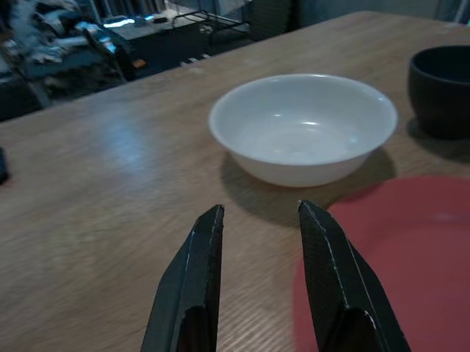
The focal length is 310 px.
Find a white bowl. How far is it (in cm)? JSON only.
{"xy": [297, 130], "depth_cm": 31.3}
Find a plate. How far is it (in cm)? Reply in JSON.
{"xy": [407, 225], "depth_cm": 21.2}
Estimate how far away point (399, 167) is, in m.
0.267
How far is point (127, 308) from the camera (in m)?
0.194
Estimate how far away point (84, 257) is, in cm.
22.9
